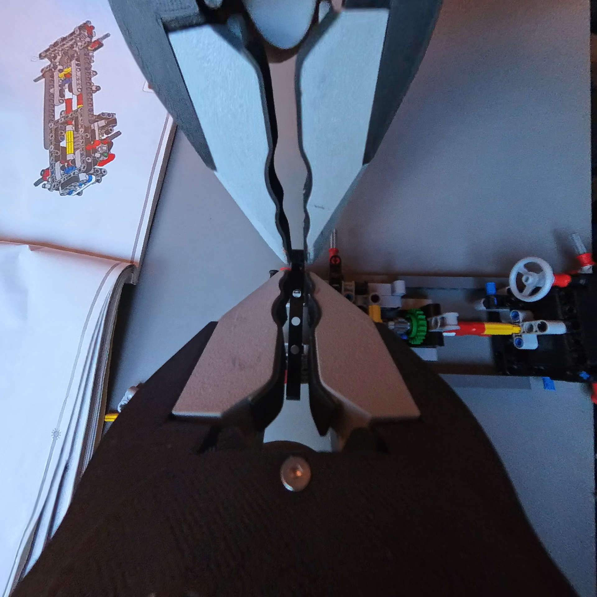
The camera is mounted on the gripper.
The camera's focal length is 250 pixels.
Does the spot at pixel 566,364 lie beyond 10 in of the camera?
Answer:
no
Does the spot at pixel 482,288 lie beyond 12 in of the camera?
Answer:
no
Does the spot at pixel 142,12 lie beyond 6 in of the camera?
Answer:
no
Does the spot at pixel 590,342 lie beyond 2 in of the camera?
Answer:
yes
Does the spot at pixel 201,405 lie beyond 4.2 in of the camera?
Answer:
no
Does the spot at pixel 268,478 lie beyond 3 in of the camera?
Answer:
no
